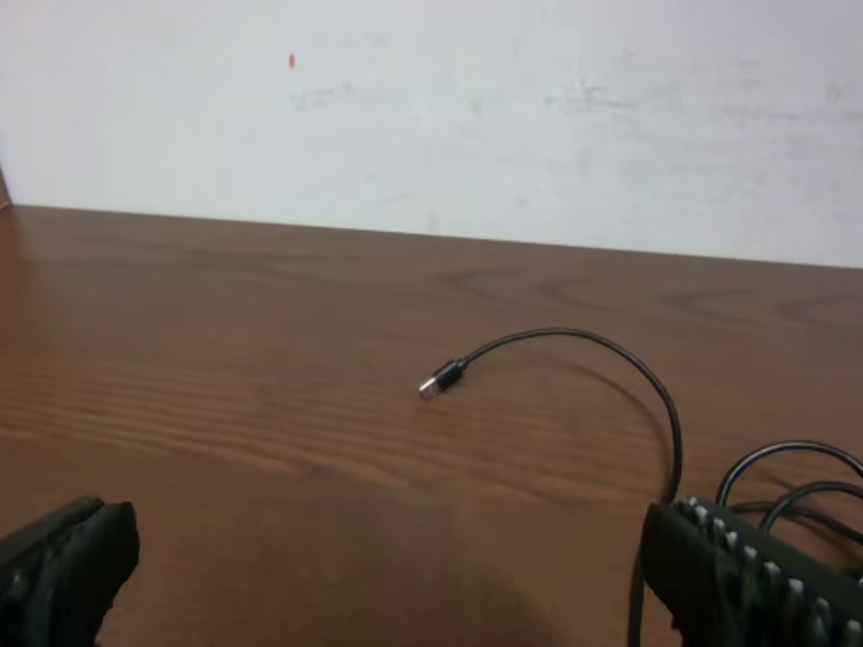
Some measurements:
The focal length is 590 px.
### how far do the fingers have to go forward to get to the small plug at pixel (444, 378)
267 mm

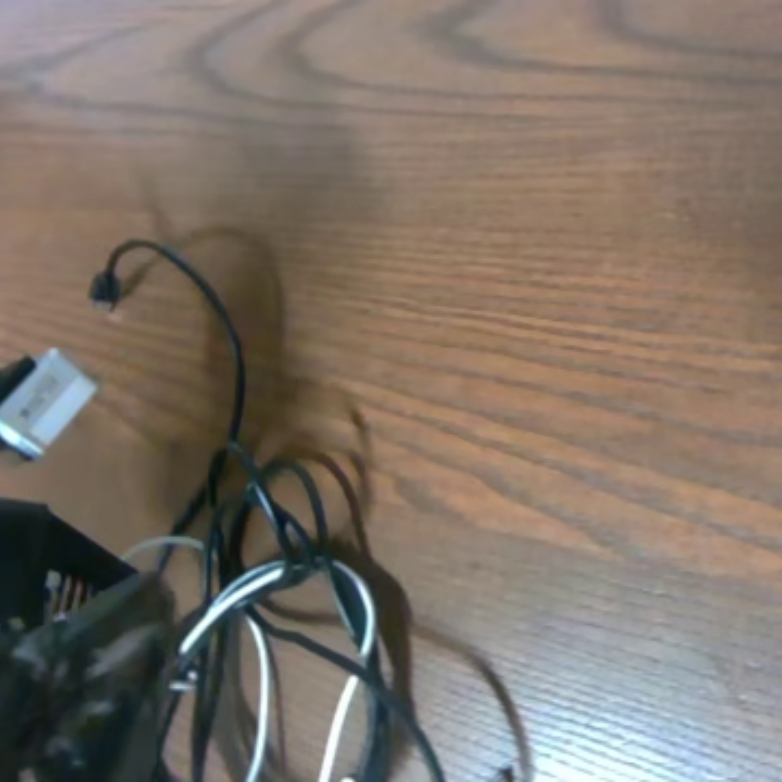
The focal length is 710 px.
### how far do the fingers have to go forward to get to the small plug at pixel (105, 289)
341 mm

